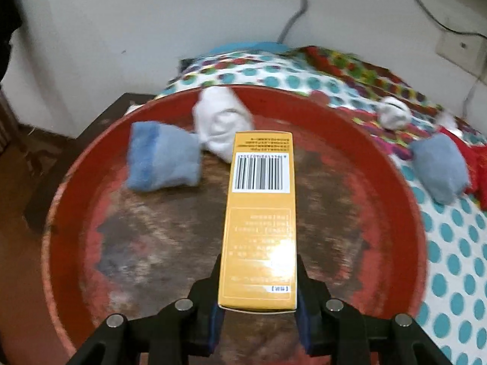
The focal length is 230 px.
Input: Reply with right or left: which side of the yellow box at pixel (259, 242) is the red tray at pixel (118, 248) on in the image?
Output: left
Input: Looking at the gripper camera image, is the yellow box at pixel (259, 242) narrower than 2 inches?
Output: yes
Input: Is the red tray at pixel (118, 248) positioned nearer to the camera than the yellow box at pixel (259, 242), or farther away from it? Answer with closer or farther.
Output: farther
